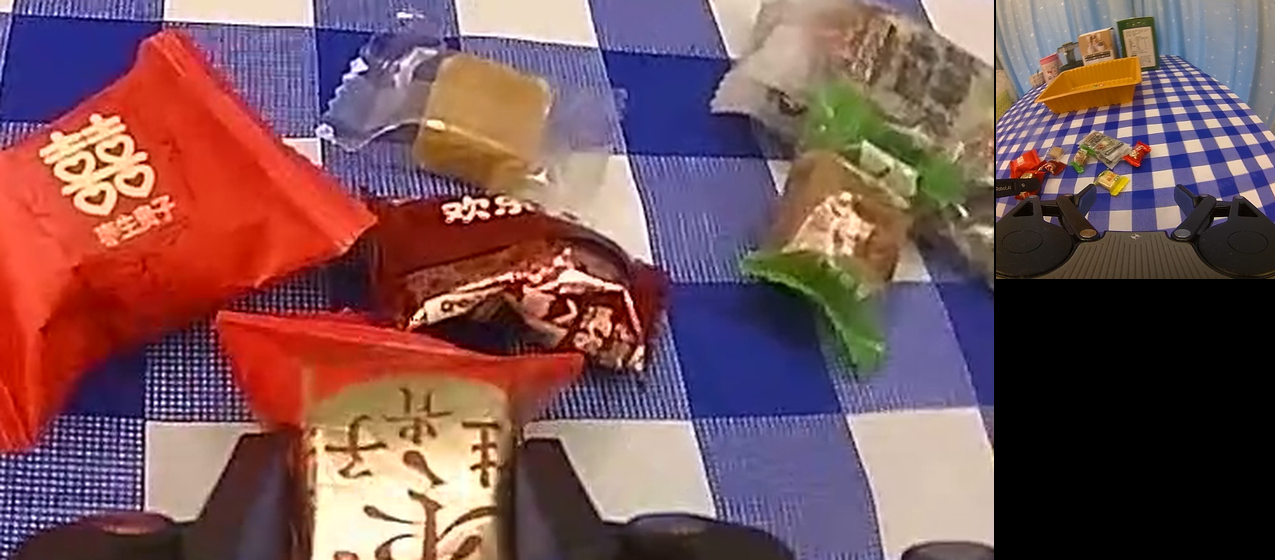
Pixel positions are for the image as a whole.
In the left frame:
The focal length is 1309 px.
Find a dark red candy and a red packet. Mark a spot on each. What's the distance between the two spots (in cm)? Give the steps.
Dark red candy: pixel (522, 285), depth: about 19.2 cm
Red packet: pixel (111, 224), depth: about 17.3 cm
Difference in the image plane: about 5.8 cm
Depth difference = 19.2 - 17.3 = 1.9 cm
Distance = sqrt(difference in the image plane^2 + depth difference^2) = sqrt(5.8^2 + 1.9^2) = 6.1 cm
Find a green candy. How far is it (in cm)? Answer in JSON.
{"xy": [842, 243], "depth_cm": 20.9}
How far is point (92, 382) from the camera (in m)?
0.184
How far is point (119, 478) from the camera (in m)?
0.175
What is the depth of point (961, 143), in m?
0.222
